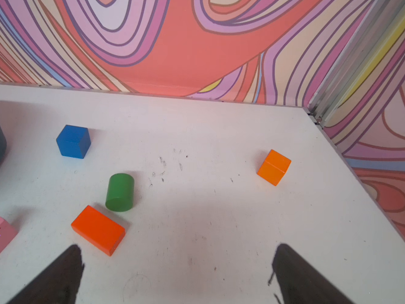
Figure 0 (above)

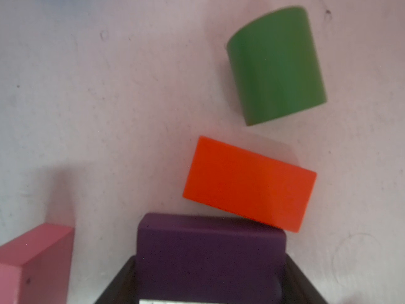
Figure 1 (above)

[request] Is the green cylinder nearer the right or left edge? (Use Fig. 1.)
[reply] right
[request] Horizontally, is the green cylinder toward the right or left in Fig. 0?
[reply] left
